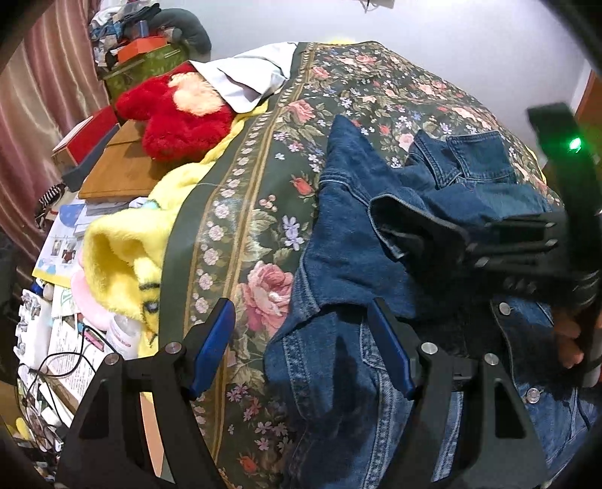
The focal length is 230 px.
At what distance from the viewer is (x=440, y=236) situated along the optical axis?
15.3 cm

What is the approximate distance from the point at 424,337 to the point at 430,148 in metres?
0.278

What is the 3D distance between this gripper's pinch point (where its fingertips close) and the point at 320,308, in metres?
0.025

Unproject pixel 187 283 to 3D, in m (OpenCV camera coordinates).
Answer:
(-0.083, 0.030, 0.152)

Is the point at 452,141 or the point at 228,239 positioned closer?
the point at 228,239

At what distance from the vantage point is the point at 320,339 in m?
0.150

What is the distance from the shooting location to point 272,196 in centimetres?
19.4

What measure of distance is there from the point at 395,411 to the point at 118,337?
30.2 centimetres

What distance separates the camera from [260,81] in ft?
1.373

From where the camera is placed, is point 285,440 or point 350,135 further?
point 350,135

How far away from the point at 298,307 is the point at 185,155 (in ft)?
1.088

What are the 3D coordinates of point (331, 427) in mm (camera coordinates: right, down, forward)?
(21, 131, 124)

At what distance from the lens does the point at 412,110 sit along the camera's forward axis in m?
0.346

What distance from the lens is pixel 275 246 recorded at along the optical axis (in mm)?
178

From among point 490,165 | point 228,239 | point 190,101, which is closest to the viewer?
point 228,239

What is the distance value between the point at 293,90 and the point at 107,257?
0.429 m

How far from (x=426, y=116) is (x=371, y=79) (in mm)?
233

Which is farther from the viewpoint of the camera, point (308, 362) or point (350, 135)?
point (350, 135)

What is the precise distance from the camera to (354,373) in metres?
0.146

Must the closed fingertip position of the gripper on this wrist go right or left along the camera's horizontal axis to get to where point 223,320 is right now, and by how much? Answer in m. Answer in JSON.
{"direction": "left", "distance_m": 0.035}

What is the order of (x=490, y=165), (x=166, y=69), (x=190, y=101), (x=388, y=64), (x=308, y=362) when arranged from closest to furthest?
(x=308, y=362) → (x=490, y=165) → (x=190, y=101) → (x=388, y=64) → (x=166, y=69)

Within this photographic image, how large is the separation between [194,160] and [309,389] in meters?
0.384

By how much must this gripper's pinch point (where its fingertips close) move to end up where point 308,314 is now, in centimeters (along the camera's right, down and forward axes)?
(0.5, 1.3, 1.8)

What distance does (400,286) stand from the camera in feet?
0.596

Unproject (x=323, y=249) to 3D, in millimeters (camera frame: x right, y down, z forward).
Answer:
(16, 6, 173)

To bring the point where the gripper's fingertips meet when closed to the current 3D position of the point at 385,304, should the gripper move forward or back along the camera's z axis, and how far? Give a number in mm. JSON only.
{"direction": "back", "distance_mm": 27}

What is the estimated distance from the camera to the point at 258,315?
0.162 m
